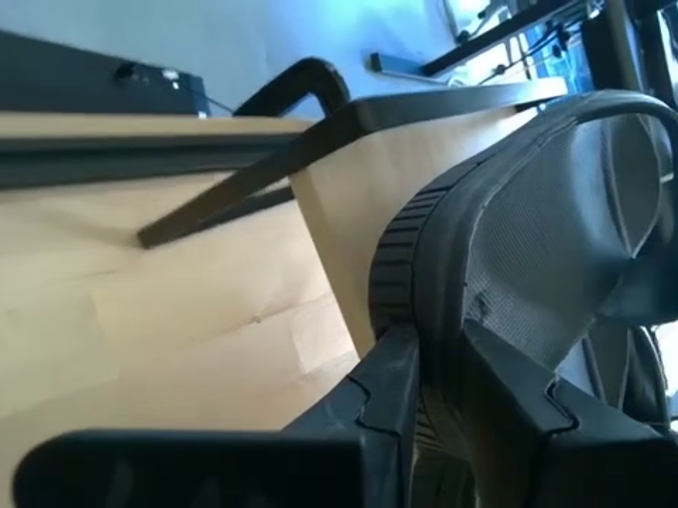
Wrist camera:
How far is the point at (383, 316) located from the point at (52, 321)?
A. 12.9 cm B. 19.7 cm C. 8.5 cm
B.
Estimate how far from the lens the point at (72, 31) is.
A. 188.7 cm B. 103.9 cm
B.
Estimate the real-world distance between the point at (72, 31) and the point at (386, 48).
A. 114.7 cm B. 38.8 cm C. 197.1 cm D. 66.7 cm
A.
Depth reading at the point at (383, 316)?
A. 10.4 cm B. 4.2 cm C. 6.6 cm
A.
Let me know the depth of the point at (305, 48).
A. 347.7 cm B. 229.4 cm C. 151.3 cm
C.
